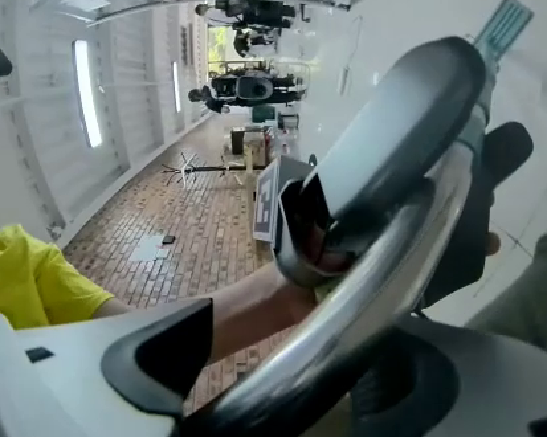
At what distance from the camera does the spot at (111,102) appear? 231.2 centimetres.
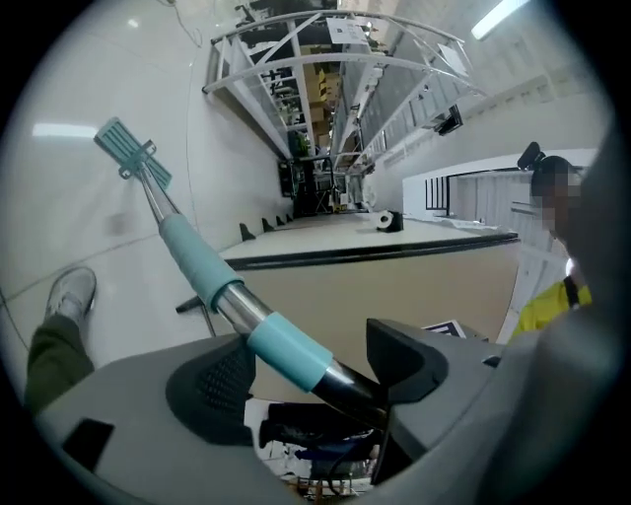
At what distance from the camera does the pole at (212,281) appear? 7.6 centimetres.
